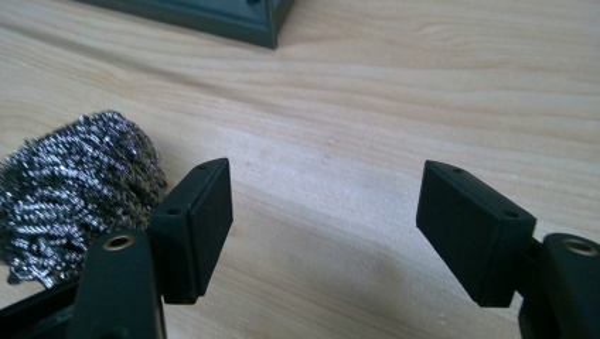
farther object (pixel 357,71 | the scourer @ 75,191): pixel 357,71
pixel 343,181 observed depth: 0.139 m
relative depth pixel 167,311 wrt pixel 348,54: -0.062 m
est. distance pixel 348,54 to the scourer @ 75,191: 0.149 m
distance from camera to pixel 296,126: 0.156 m
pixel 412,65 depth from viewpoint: 0.171 m
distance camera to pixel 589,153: 0.136 m
